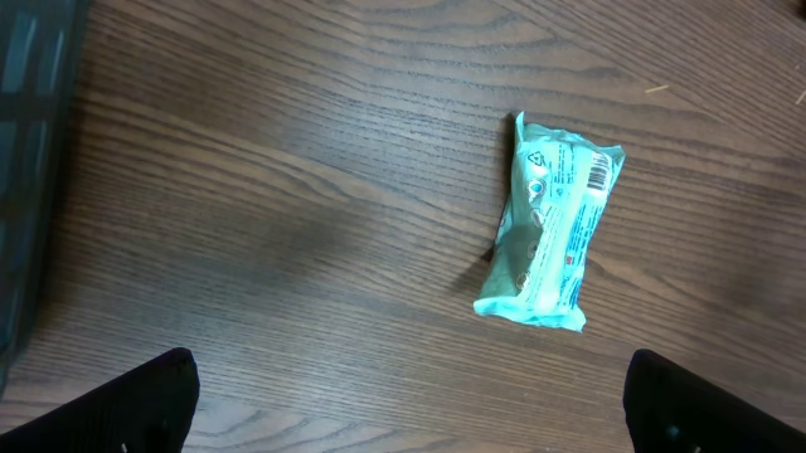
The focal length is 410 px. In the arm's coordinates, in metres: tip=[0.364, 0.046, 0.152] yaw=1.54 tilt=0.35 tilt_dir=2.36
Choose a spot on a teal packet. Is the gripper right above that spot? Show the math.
Teal packet: pixel (567, 169)
Where the gripper would land: (339, 231)
Offset right in the image ≈ 0.131 m
Offset up in the image ≈ 0.039 m
Image right, in the arm's axes = (cos(yaw), sin(yaw)) = (cos(1.54), sin(1.54)) = (0.031, 1.000)
Image up, in the arm's axes = (-sin(yaw), cos(yaw)) = (-1.000, 0.031)
Move = offset right × image right + offset up × image up = 0.131 × (0.031, 1.000) + 0.039 × (-1.000, 0.031) = (-0.035, 0.132) m
Target = tip + move = (0.364, 0.046) + (-0.035, 0.132) = (0.329, 0.178) m
Length of the move = √((-0.035)² + 0.132²) = 0.137 m
Lined up (within 0.02 m)? 0.137 ≥ 0.02, so no
